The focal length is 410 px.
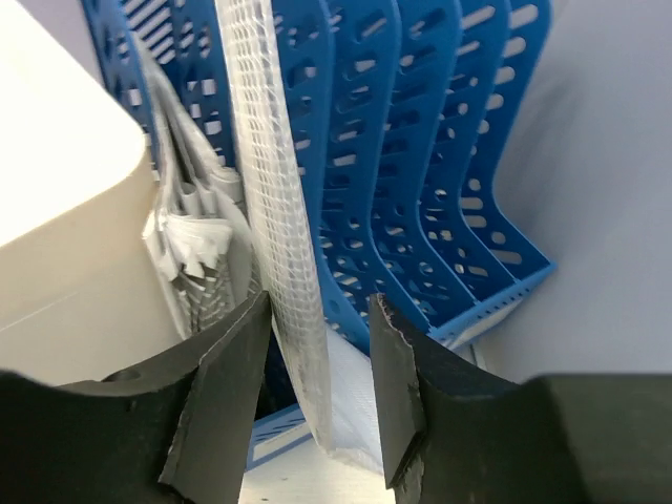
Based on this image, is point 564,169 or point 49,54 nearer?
point 49,54

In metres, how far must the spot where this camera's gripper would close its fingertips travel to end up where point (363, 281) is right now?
0.23

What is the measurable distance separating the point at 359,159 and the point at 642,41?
0.819 ft

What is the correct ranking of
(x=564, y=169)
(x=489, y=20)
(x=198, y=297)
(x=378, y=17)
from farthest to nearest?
(x=564, y=169), (x=489, y=20), (x=378, y=17), (x=198, y=297)

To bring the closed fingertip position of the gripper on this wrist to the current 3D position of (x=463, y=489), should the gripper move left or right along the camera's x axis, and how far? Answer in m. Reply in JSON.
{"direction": "right", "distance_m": 0.022}

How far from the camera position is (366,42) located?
0.931 feet

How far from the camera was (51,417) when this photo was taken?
3.6 centimetres

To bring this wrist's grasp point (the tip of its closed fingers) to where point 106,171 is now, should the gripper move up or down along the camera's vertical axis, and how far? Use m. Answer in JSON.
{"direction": "up", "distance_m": 0.049}

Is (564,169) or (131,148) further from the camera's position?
(564,169)

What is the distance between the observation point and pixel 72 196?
14.6 cm

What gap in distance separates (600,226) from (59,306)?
1.287 ft

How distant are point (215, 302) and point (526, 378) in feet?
1.16

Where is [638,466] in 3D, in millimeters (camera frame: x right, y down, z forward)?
(22, 15, 30)

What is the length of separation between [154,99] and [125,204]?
6.9 centimetres

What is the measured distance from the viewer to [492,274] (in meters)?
0.38

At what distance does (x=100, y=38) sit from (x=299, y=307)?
0.760ft

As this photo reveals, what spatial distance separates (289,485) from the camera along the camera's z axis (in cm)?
34.4

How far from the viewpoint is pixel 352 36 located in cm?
29.3

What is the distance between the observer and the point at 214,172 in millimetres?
185

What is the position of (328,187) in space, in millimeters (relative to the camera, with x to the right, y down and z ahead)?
(-7, -63, 365)

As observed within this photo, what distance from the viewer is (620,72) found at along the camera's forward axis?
34.8 centimetres

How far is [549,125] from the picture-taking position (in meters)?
0.43

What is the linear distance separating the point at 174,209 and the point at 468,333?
0.996ft

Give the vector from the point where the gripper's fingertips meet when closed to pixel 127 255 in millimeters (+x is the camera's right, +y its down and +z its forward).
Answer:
(-86, -18, 31)

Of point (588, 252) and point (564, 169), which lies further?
point (564, 169)

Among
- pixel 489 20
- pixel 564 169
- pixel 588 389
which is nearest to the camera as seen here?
pixel 588 389

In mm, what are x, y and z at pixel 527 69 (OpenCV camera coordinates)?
(162, -160, 346)
